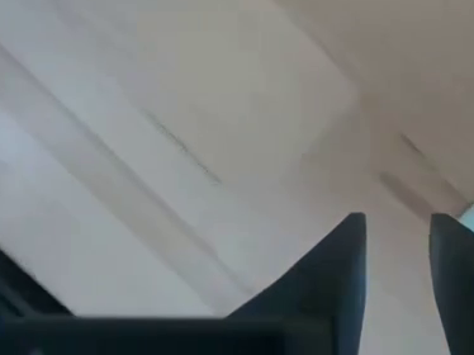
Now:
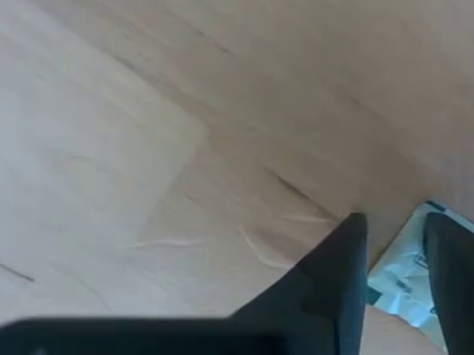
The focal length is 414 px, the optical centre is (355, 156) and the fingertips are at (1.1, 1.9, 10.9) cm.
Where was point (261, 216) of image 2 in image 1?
[391, 166]
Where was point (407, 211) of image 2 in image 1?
out of view
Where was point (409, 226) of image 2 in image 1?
out of view
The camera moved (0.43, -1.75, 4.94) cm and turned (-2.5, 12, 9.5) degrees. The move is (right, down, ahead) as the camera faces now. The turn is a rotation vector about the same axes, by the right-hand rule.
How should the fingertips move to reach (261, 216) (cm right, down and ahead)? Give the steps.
In image 1: (391, 166)
Lens distortion: small
Without the rotation = (391, 166) rotated by (2.5, -12, -9.5) degrees = (304, 149)
Parallax in y = 149 - 216 = -67 px
Pixels from centre = 149 - 156 = -7 px
Depth = (focal length · move down - pixels from centre · move ahead) / parallax = (414 · (-1.75) - (-7) · 4.94) / (-67) = (-724.5 - (-34.58)) / (-67) = -689.92 / (-67) = 10.3 cm
Right of the camera = (x - centre x) · depth / focal length = (261 - 355) · 10.3 / 414 = -2.3 cm
Down from the camera = (y - centre y) · depth / focal length = (216 - 156) · 10.3 / 414 = 1.5 cm
Offset = (right, down, depth) - fingertips = (-2.3, 1.5, 10.3) - (1.1, 1.9, 10.9) = (-3.4, -0.4, -0.6) cm
Between the fingers? maybe
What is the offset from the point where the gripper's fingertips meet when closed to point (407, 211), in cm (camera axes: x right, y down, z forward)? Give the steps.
In image 1: out of view, so can't triangulate
Estimated depth ≈ 10.3 cm
Right of the camera = (x - centre x) · depth / focal length = (407 - 355) · 10.3 / 414 = 1.3 cm
Down from the camera = (y - centre y) · depth / focal length = (211 - 156) · 10.3 / 414 = 1.4 cm
Offset = (right, down, depth) - fingertips = (1.3, 1.4, 10.3) - (1.1, 1.9, 10.9) = (0.2, -0.5, -0.6) cm
Between the fingers? yes
